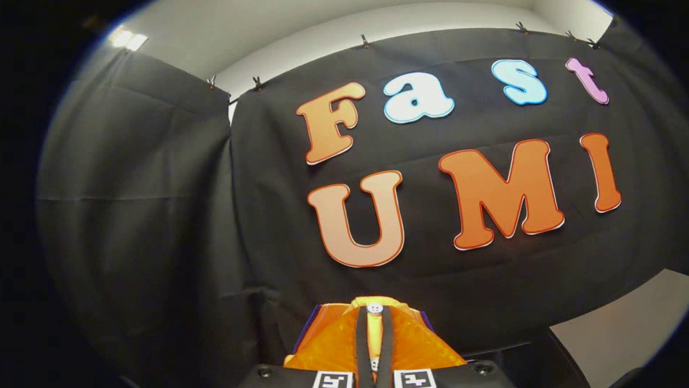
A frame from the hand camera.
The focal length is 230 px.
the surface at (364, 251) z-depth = 74.4 centimeters
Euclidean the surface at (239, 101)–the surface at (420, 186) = 109.1 centimeters
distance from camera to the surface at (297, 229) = 86.0 centimeters
